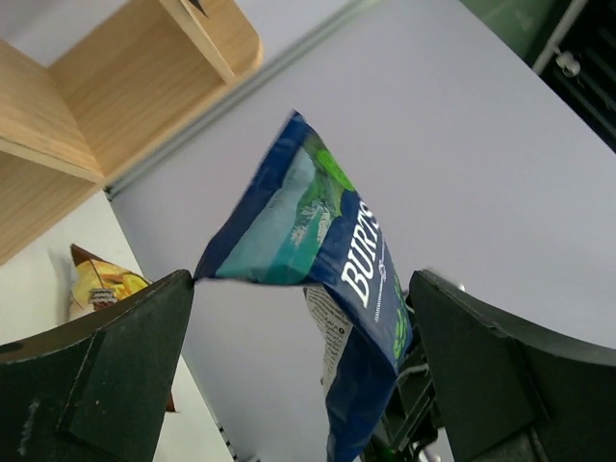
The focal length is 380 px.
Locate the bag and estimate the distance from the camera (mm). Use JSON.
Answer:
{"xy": [289, 231], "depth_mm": 137}

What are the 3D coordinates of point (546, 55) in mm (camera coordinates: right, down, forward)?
(1253, -949, 1963)

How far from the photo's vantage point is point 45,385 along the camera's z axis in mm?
66

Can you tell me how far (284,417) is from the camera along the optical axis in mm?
786

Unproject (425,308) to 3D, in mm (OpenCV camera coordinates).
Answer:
(42, 27, 137)

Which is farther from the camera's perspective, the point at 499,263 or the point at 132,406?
the point at 499,263

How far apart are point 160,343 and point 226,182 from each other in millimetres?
824

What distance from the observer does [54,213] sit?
49.4 centimetres

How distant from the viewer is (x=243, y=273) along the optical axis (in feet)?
0.419

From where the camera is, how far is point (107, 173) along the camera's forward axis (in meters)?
0.481

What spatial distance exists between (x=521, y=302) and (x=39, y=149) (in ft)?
2.620

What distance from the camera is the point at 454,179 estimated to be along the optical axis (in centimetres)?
78.3

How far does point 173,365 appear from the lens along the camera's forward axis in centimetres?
12.9

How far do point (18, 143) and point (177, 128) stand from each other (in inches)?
6.69

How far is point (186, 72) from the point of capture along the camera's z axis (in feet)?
1.559

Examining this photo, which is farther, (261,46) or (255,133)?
(255,133)

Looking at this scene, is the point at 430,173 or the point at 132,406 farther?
the point at 430,173

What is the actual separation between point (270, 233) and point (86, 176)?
42.5cm
